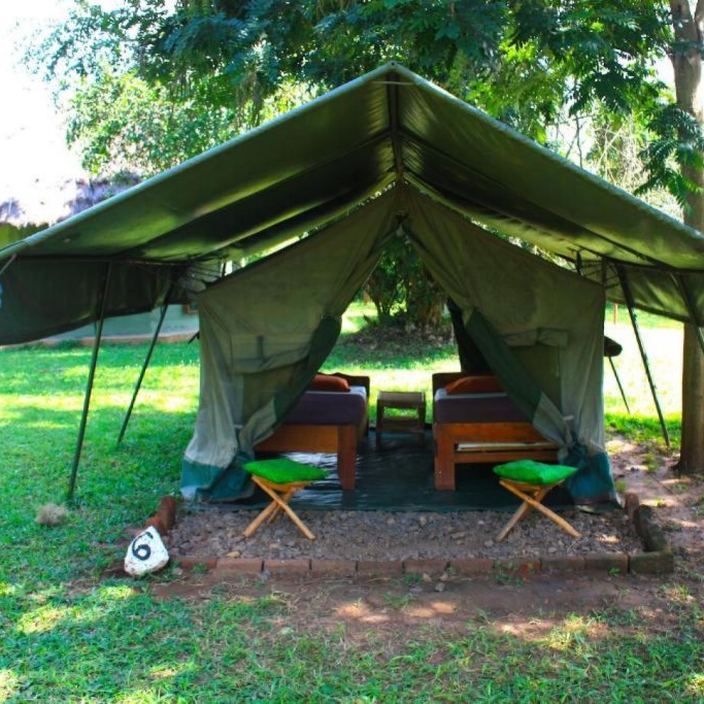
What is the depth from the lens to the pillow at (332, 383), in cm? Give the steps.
Edges: (311, 381), (349, 384)
True span across the line of sight ≈ 29.6 cm
Span in the image = √((349 − 311)² + (384 − 381)²) = 38 px
Focal length ≈ 840 px
Depth = focal length × true span ÷ span in the image = 840 × 29.6 ÷ 38 = 654.3 cm
